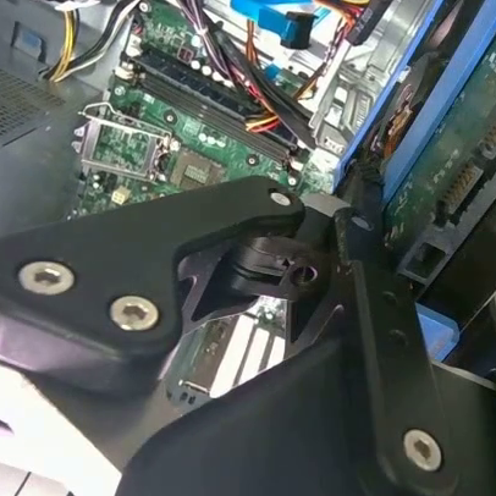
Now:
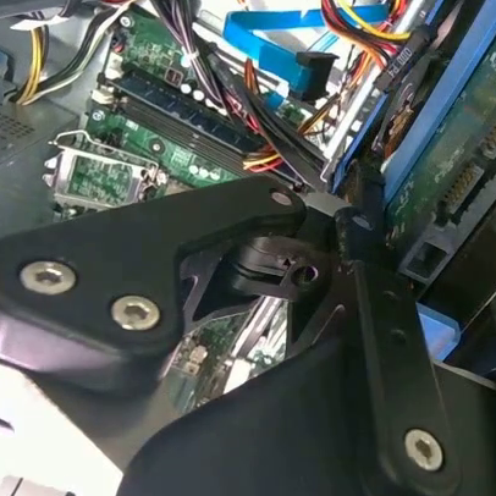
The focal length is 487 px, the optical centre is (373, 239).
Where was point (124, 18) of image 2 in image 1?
[142, 4]
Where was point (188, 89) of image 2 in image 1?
[198, 65]
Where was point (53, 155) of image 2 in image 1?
[81, 125]
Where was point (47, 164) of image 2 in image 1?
[76, 132]
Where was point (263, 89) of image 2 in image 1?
[262, 65]
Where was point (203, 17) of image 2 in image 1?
[210, 3]
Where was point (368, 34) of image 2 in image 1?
[342, 2]
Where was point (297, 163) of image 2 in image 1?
[292, 122]
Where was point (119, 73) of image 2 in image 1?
[138, 51]
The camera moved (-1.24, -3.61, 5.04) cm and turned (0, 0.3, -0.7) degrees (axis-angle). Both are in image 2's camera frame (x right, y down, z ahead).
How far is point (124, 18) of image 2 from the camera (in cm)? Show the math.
Same point in image 1: (142, 4)
Lens distortion: small
Corrected for the turn = (142, 4) rotated by (0, -0.3, 0.7) degrees = (142, 1)
Shift in x = 142 - 124 = 18 px
Pixels from centre = 142 - 373 = -231 px
Depth = (focal length × move right - pixels from centre × move ahead) / shift = (487 × (-1.24) - (-231) × 5.04) / 18 = (-603.88 - (-1164.24)) / 18 = 560.36 / 18 = 31.1 cm
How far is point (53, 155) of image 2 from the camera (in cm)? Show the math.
Same point in image 1: (81, 125)
Lens distortion: too large to triangulate
Estimated depth ≈ 33.3 cm
